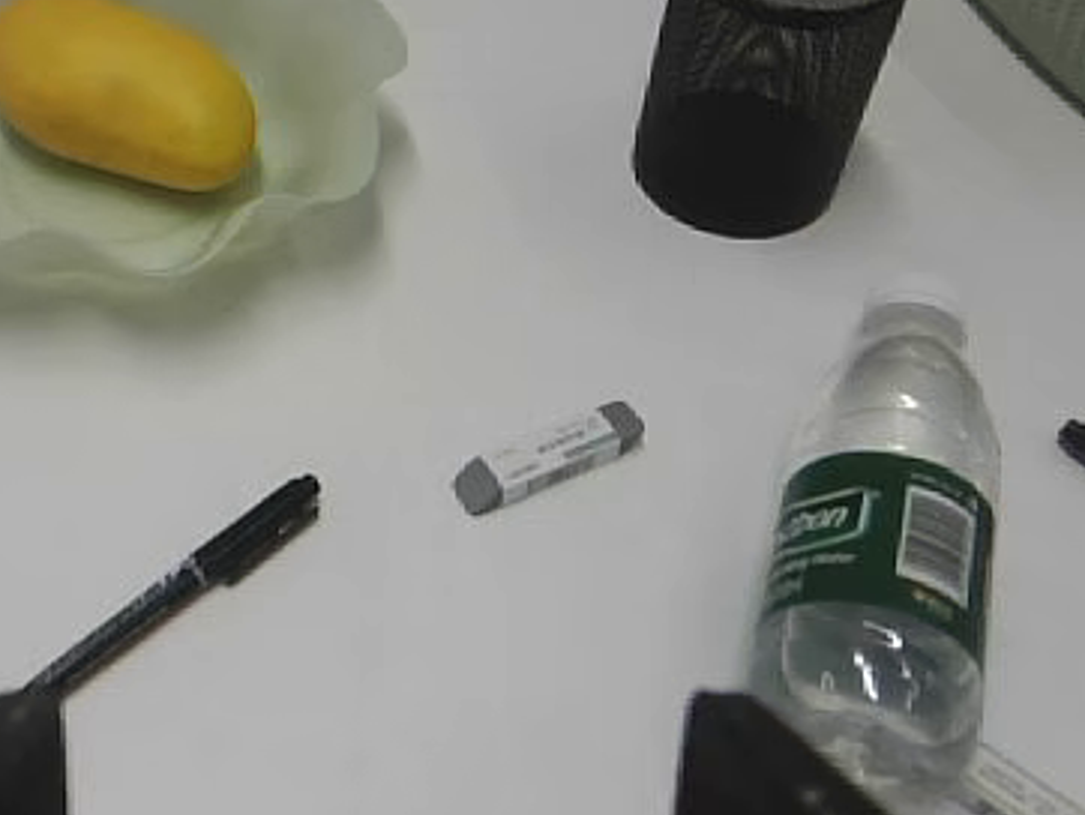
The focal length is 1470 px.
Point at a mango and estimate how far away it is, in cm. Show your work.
Position in the image: (91, 79)
Edge pixels: (89, 164), (149, 14)
Span in pixels = √((149 - 89)² + (164 - 14)²) = 162 px
Real span ≈ 6.1 cm
Depth = focal length × real span / span in pixels = 1470 × 6.1 / 162 = 55.4 cm
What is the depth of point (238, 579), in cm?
45.8
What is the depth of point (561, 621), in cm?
45.0
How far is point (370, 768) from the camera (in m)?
0.42
